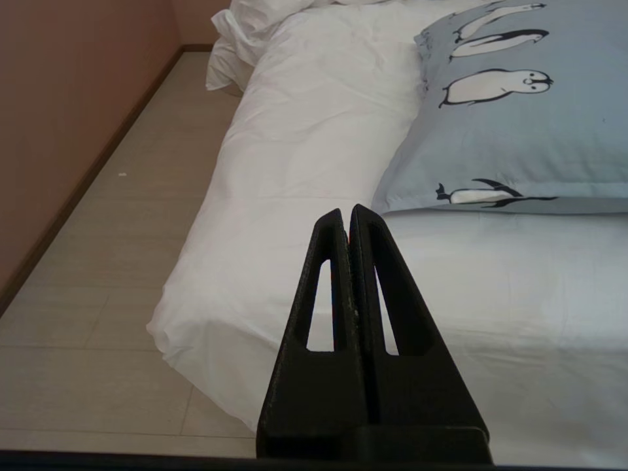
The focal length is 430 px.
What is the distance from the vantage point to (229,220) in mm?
506

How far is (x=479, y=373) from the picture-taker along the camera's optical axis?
445 mm

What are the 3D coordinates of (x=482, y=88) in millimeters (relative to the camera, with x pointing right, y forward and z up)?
(185, 467, 162)

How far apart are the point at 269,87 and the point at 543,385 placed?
0.63 meters

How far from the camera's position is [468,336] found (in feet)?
1.38

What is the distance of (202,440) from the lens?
2.893 ft

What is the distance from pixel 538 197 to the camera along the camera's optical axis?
428mm

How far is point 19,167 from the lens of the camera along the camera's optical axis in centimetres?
119.0

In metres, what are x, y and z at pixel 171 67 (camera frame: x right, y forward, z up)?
(-0.765, 2.247, 0.899)

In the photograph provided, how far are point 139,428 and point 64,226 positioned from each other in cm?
77.6

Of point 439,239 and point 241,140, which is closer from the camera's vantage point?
point 439,239

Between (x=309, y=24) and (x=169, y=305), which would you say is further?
(x=309, y=24)

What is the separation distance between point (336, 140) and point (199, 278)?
0.958 ft

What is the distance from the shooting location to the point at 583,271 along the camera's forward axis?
44.0cm

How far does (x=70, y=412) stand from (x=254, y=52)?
990mm

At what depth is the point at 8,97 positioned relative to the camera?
1.15m

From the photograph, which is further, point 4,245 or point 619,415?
point 4,245

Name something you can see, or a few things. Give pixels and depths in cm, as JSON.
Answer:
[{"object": "pillow", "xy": [557, 118], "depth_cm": 41.6}]
